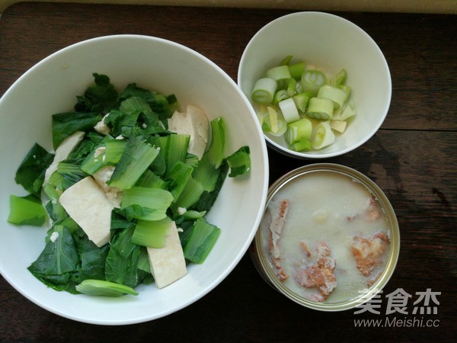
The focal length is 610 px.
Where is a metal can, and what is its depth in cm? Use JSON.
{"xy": [266, 238], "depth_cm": 43.1}
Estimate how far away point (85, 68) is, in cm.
41.0
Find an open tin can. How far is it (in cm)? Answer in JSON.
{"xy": [326, 238], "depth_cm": 43.7}
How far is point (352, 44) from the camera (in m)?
0.464
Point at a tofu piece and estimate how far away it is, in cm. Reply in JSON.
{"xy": [89, 209], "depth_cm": 39.8}
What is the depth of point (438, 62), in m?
0.489
